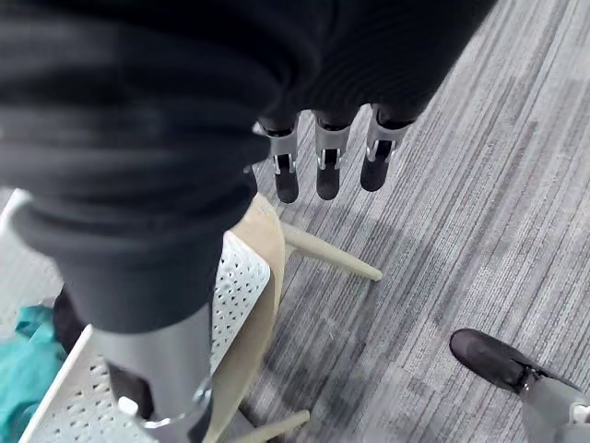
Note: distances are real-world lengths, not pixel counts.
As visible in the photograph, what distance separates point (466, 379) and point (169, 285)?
663 mm

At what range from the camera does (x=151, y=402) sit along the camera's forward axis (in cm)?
7.8

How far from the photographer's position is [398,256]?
0.631 metres

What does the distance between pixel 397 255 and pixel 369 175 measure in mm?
507

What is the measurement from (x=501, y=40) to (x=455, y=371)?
0.729 meters

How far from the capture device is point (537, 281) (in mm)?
541

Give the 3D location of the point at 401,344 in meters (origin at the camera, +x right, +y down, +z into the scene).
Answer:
(0.246, 0.223, 0.597)

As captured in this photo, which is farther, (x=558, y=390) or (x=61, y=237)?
(x=558, y=390)

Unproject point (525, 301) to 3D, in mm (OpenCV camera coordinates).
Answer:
(454, 122, 541)

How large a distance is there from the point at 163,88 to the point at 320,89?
0.132ft

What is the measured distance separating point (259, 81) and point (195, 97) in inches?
0.52

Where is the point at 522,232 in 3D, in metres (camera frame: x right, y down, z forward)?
(0.467, -0.007, 0.566)

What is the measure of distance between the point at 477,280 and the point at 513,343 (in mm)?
124

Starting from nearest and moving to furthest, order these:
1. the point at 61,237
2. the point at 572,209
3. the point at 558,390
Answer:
the point at 61,237
the point at 558,390
the point at 572,209

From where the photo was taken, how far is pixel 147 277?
0.060 m

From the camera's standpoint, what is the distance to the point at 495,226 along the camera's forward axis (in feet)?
1.910

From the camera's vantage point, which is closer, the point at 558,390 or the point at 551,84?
the point at 558,390

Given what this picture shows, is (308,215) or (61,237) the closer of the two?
(61,237)

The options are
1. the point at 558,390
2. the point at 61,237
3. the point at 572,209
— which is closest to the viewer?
the point at 61,237

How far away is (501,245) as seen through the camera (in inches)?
22.52

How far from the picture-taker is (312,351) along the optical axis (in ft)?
2.157

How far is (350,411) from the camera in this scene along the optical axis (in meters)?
0.607

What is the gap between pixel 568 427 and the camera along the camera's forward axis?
0.329 meters
